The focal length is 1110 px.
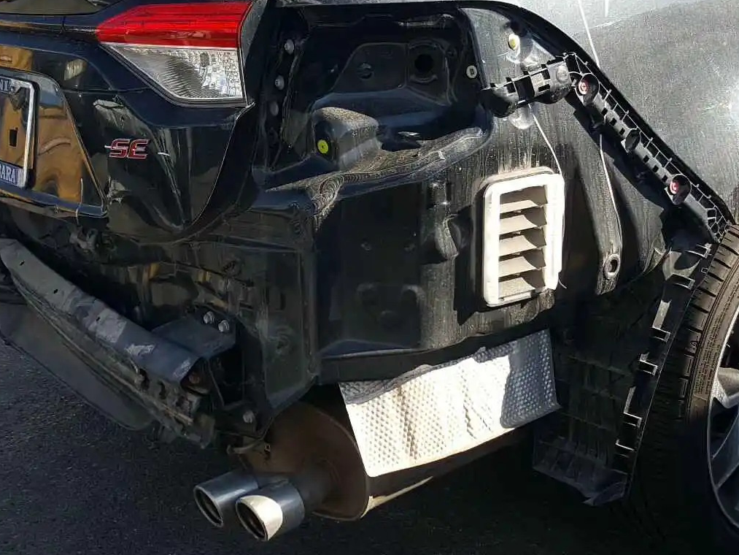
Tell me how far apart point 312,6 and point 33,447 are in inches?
77.0

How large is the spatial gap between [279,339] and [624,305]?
735mm

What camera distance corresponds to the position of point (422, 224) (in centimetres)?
191

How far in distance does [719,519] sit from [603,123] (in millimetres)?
1040

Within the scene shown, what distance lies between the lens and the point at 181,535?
288 centimetres

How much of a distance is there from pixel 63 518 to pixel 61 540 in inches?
4.4

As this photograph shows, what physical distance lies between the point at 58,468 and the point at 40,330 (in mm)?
642

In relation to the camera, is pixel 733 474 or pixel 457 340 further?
pixel 733 474

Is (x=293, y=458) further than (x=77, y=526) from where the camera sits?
No

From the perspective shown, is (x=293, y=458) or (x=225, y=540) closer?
(x=293, y=458)

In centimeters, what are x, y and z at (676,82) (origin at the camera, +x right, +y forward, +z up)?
(60, 218, 38)

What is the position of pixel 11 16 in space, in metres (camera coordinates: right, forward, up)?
(-0.74, 2.26, 0.54)

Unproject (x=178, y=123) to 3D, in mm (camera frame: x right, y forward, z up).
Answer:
(-346, 1984, 279)

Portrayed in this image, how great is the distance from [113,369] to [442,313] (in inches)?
28.3

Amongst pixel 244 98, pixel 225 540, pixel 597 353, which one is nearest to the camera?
pixel 244 98

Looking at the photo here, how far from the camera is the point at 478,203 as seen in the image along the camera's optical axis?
6.34ft

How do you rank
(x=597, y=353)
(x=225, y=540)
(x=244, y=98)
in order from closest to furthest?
(x=244, y=98) → (x=597, y=353) → (x=225, y=540)

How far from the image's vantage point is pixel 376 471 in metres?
2.10

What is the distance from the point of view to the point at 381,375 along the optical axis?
2019 mm

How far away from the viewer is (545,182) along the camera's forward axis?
200 centimetres

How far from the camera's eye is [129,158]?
6.75 feet

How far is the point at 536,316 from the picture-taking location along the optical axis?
212 centimetres

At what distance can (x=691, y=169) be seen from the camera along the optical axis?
2.21 metres
